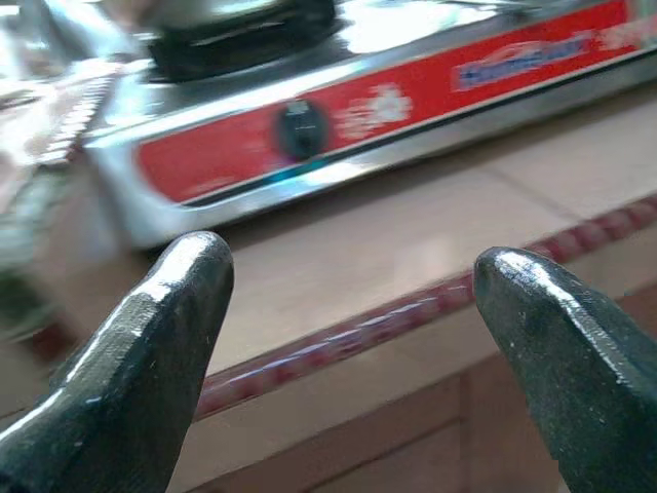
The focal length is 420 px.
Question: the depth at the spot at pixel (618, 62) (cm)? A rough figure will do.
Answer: 34cm or so.

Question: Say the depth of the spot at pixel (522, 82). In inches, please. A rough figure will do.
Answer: About 13in.

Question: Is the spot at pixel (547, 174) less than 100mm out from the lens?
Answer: No.

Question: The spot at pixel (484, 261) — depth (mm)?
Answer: The spot at pixel (484, 261) sits about 102mm away.

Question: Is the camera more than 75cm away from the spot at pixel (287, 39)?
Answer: No.

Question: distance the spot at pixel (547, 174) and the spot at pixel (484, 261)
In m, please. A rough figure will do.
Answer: About 0.25m, straight-line.

